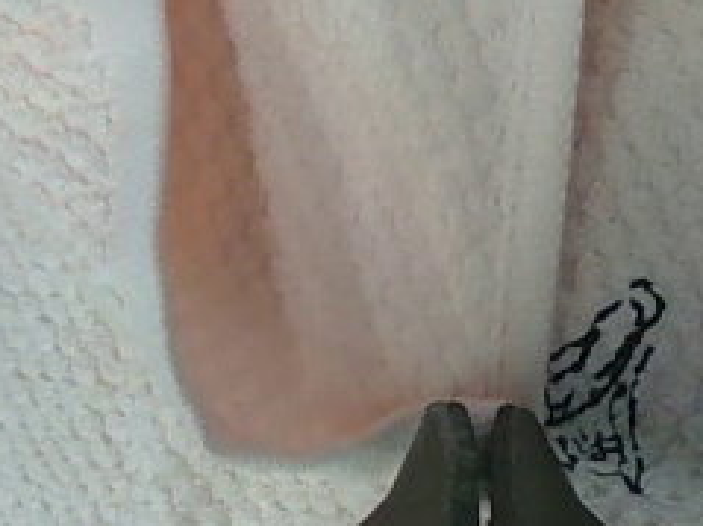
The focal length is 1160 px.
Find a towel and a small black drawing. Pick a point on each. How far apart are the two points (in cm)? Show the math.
Towel: at (157, 27), depth ~ 15.0 cm
Small black drawing: at (595, 371), depth ~ 14.7 cm
Gap across the image ~ 7.2 cm
Depth gap = 15.0 - 14.7 = 0.3 cm
Distance = sqrt(gap across the image**2 + depth gap**2) = sqrt(7.2**2 + 0.3**2) = 7.2 cm
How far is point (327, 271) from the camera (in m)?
0.157
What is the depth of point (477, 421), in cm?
14.7
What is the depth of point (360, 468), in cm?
16.2
